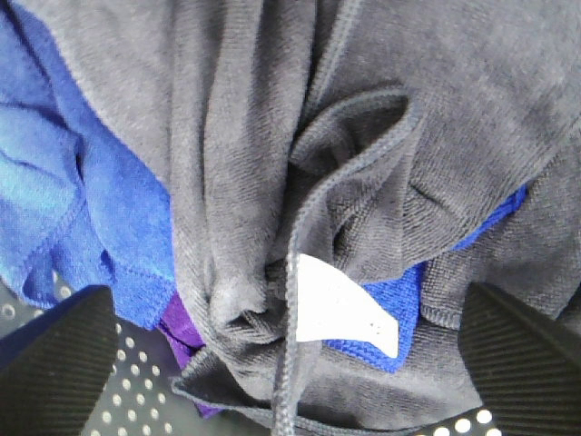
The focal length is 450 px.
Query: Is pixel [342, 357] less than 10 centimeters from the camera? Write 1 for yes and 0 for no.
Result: 0
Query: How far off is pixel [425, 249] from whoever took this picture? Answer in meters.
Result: About 0.168 meters
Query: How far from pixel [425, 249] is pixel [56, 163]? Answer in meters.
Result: About 0.148 meters
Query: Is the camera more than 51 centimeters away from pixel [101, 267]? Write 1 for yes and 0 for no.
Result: 0
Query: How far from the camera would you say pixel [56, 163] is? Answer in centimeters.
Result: About 18.1 centimeters
